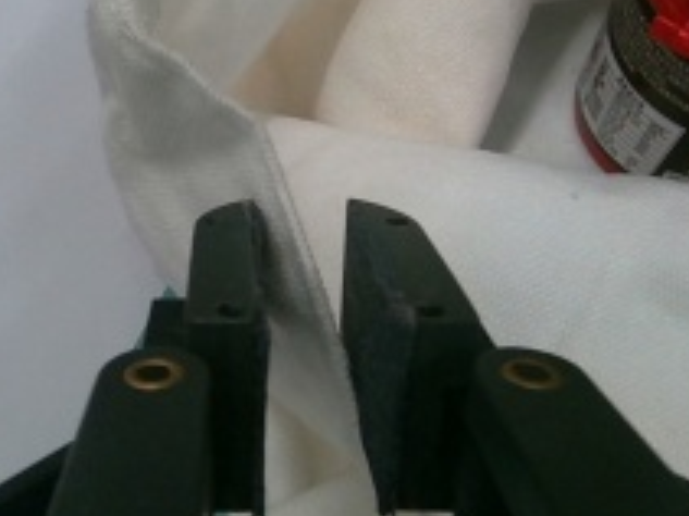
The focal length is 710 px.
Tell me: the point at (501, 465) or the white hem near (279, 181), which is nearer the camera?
the point at (501, 465)
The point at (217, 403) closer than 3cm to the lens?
nope
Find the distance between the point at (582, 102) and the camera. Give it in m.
Roughly 0.204m from the viewpoint.
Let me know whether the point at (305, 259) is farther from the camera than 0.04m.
yep
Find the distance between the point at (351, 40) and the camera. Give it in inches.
Its depth is about 6.9in.
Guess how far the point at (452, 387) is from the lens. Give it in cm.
Approximately 8.0cm.
